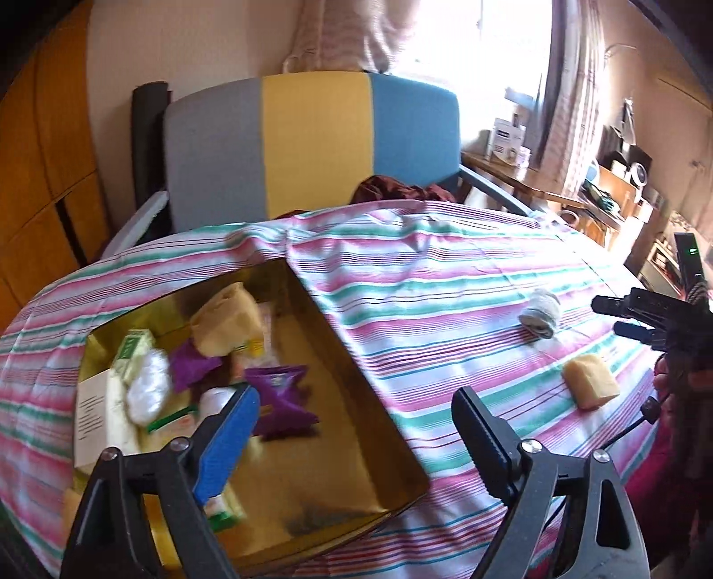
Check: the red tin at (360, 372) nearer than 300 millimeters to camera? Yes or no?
No red tin in view, so I can't say.
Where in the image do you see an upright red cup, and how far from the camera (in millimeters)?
This photo doesn't show any upright red cup.
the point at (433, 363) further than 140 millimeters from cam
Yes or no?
yes
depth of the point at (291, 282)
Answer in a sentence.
From the viewpoint of this photo, the point at (291, 282) is 302 millimeters away.
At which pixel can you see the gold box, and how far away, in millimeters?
(357, 468), 195 millimeters
